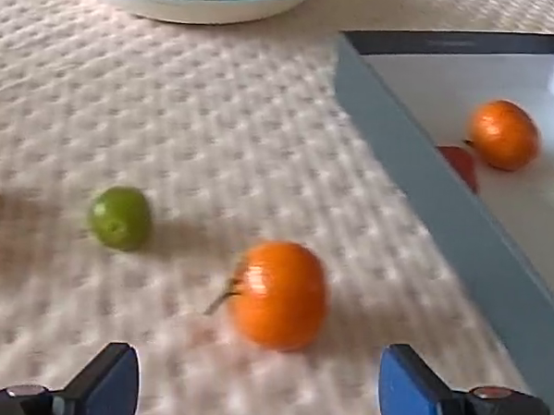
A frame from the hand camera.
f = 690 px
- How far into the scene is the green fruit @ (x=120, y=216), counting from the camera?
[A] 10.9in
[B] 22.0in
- A
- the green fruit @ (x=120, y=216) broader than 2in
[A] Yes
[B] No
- B
